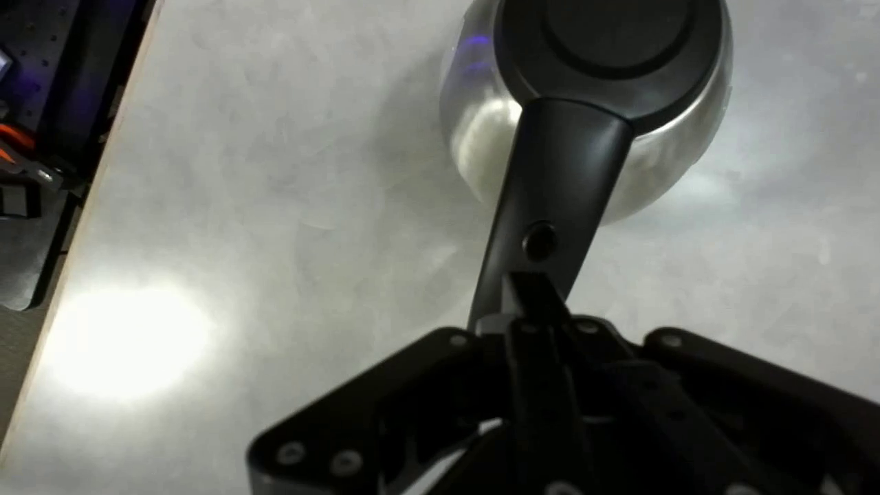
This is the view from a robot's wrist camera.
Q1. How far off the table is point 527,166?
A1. 22.6 cm

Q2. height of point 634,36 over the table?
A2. 22.2 cm

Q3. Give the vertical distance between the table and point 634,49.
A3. 22.3 cm

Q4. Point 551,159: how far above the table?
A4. 22.8 cm

